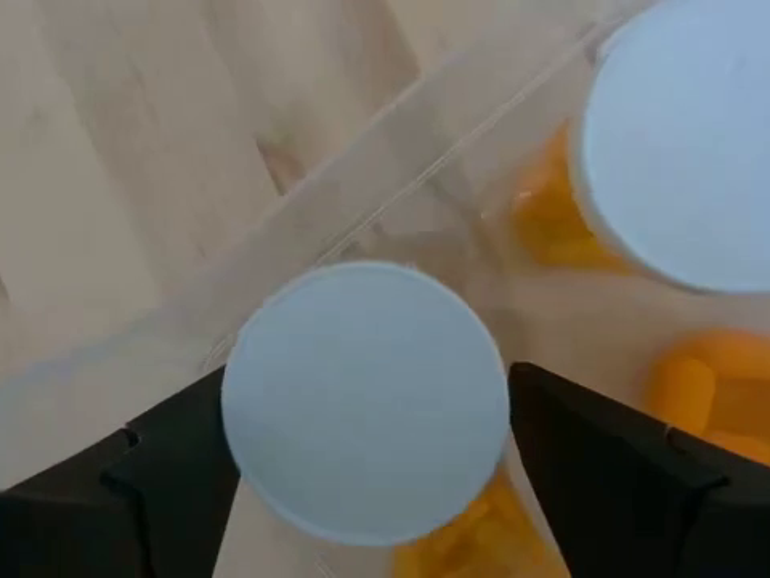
how far to the white cap near (x=366, y=386) from the fingertips
I need it in m. 0.027
